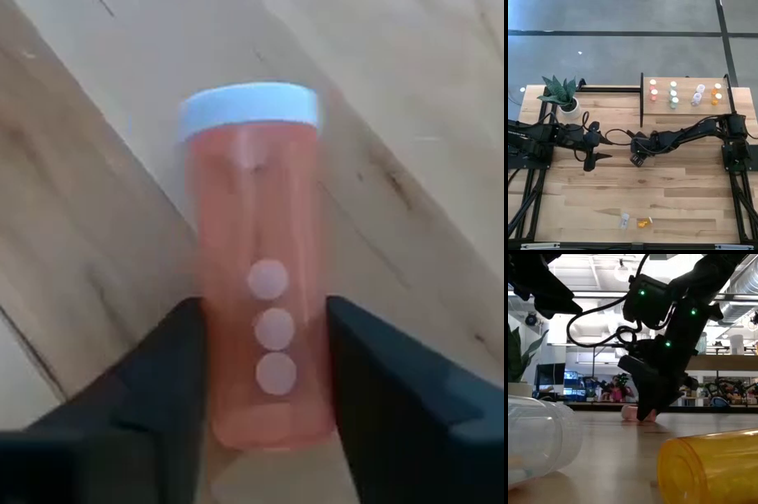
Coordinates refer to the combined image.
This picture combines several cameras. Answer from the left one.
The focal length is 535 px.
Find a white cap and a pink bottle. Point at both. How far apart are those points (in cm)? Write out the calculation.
White cap: pixel (247, 107), depth ≈ 9.2 cm
Pink bottle: pixel (256, 267), depth ≈ 9.2 cm
Offset across the image ≈ 2.8 cm
Depth offset = 9.2 - 9.2 = 0.0 cm
Distance = √(offset across the image² + depth offset²) = √(2.8² + 0.0²) = 2.8 cm
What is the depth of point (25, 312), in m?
0.11
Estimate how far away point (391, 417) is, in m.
0.07
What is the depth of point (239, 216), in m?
0.09
